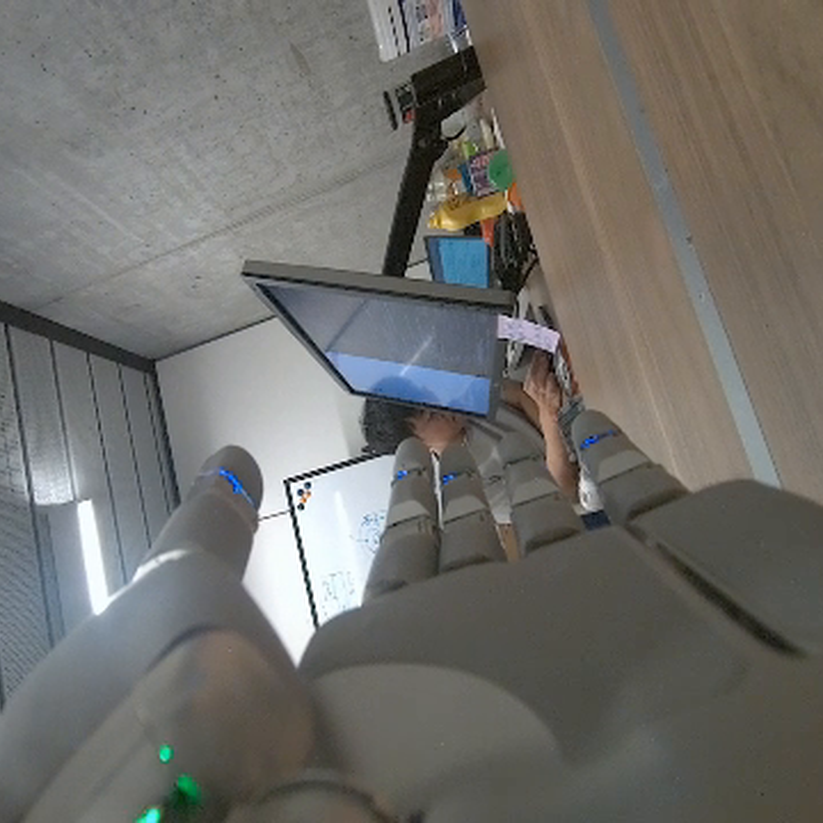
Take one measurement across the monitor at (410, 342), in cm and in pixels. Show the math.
True span ≈ 35.0 cm
Opposite edges: (288, 327), (504, 355)
Span in pixels = √((504 - 288)² + (355 - 327)²) = 218 px
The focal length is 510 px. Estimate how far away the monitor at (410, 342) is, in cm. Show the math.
Distance = focal length × true span / span in pixels = 510 × 35.0 / 218 = 81.9 cm
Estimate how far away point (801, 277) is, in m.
0.18
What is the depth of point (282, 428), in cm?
244.0
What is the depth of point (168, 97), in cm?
119.9
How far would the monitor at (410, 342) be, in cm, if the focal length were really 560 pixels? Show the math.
Distance = focal length × true span / span in pixels = 560 × 35.0 / 218 = 89.9 cm
